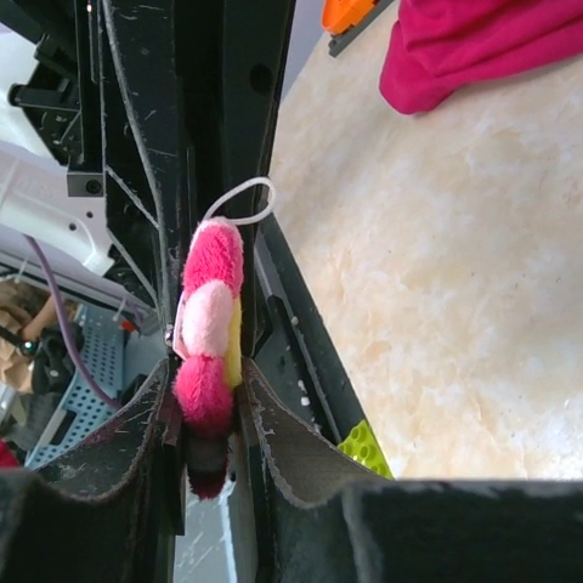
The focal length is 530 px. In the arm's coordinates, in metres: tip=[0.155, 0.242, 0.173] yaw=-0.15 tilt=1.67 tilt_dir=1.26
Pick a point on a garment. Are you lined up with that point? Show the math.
Garment: pixel (462, 43)
Going straight down, the gripper lands at: (571, 518)
Offset right in the picture ~ 0.105 m, after correcting for the viewing angle (in raw pixels, the point is left of the landing spot)
Offset up in the picture ~ 0.266 m
Picture right, in the arm's axes = (cos(yaw), sin(yaw)) = (cos(-0.15), sin(-0.15)) = (0.989, -0.149)
Picture up, in the arm's axes = (-sin(yaw), cos(yaw)) = (0.149, 0.989)
Move = offset right * picture right + offset up * picture up = 0.105 * (0.989, -0.149) + 0.266 * (0.149, 0.989) = (0.143, 0.247) m
Target = tip + move = (0.155, 0.242) + (0.143, 0.247) = (0.298, 0.489) m
Distance to move = sqrt(0.143**2 + 0.247**2) = 0.285 m
Lined up (within 0.02 m)? 0.285 >= 0.02, so no
